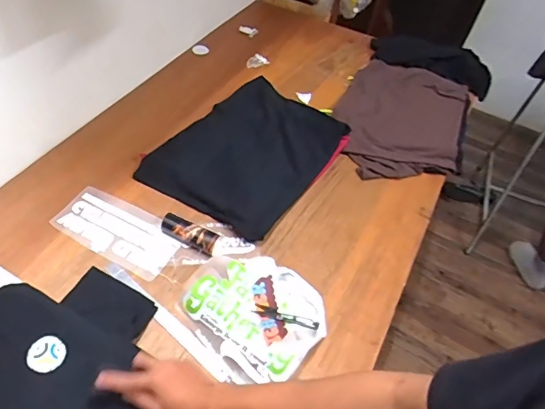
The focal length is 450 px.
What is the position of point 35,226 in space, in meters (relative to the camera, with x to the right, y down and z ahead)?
(-0.530, 0.051, 0.941)

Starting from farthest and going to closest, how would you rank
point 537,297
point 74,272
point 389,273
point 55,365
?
point 537,297 → point 389,273 → point 74,272 → point 55,365

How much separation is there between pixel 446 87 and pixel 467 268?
932 mm

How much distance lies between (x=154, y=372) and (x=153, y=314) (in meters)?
0.244

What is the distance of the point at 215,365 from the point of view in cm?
80.3

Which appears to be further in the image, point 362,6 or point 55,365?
point 362,6

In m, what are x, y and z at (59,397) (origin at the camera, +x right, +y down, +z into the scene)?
(-0.316, 0.286, 0.632)

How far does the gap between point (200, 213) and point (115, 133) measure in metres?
0.320

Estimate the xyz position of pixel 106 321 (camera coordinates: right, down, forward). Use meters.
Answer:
(-0.307, 0.215, 0.795)

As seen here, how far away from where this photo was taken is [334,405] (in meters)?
0.512

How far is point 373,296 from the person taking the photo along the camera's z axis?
0.977 meters

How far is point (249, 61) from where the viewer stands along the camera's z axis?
148.1 cm

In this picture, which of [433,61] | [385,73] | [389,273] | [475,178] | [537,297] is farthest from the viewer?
[475,178]

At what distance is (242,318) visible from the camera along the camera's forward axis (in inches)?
32.65

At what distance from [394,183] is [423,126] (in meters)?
0.408

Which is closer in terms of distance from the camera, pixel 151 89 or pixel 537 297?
pixel 151 89

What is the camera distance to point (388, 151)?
4.109 ft

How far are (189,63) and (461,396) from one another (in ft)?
4.135

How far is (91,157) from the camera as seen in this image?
3.456ft

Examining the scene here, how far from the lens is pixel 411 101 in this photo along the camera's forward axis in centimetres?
150.4

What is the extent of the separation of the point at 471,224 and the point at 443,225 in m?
0.176

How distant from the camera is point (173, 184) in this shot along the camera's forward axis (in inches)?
41.36

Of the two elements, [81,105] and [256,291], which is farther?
[81,105]
